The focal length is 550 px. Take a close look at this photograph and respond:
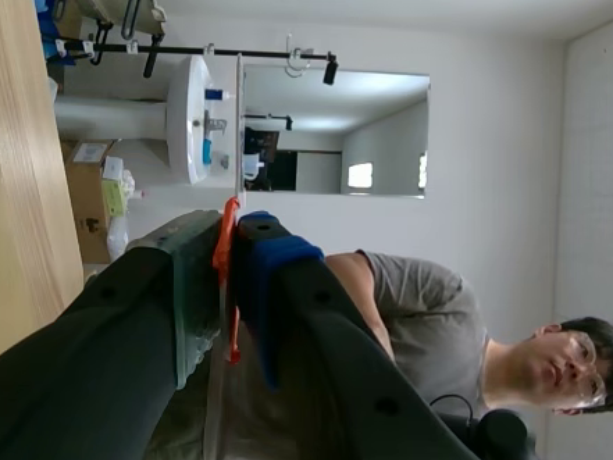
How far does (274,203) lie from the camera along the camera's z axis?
2549mm

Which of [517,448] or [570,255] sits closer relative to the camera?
[517,448]

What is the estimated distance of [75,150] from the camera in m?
2.144

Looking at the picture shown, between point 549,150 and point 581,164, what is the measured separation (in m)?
0.185

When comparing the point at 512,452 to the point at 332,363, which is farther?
the point at 512,452

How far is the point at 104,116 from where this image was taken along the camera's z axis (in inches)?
89.01

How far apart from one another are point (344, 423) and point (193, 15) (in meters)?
2.579

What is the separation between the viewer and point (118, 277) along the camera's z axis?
0.093 meters

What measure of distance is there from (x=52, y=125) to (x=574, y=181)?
2.498 metres

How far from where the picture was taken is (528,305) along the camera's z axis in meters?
2.673

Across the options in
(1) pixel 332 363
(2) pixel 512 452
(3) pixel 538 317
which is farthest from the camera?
(3) pixel 538 317

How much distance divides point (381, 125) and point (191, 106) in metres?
0.996

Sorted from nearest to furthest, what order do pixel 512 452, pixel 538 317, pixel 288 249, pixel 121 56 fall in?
pixel 288 249
pixel 512 452
pixel 121 56
pixel 538 317

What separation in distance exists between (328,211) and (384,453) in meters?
2.516

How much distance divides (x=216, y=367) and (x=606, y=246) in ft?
6.346

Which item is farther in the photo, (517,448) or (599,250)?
(599,250)

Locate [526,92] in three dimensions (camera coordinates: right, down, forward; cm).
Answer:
(103.1, -64.9, 257.4)

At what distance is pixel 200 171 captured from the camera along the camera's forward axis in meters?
2.386

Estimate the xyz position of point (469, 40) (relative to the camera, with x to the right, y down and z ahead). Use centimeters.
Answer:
(75.2, -87.8, 252.1)

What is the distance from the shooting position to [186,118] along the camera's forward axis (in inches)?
85.17

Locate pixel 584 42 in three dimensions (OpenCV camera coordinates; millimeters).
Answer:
(1247, -844, 2450)

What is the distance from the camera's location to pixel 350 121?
2.709m

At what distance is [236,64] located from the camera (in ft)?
8.055
